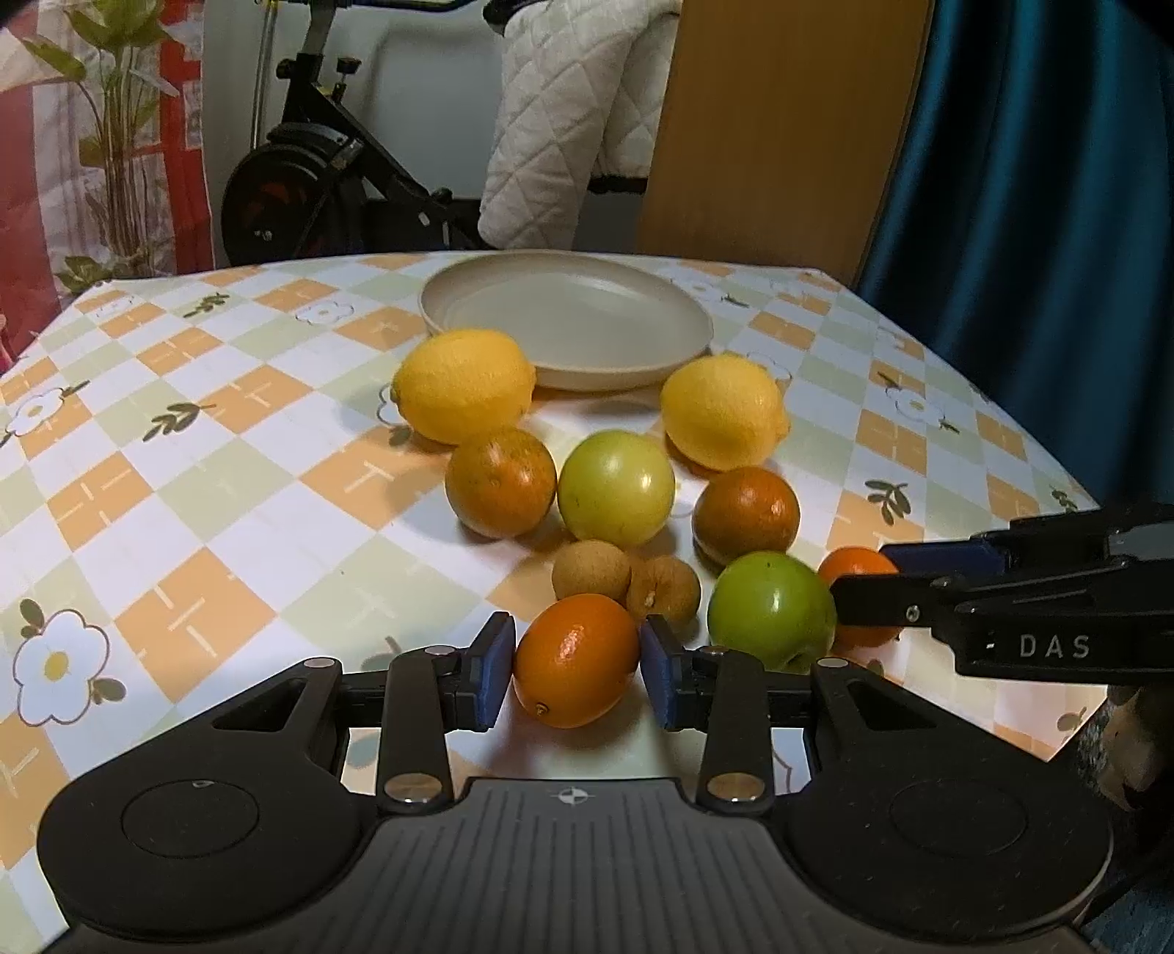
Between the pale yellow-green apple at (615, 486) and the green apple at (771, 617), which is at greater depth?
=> The pale yellow-green apple
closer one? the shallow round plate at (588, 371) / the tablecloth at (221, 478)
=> The tablecloth
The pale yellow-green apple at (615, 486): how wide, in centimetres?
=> 4.6 cm
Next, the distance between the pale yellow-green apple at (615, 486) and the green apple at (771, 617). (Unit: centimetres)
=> 7.4 cm
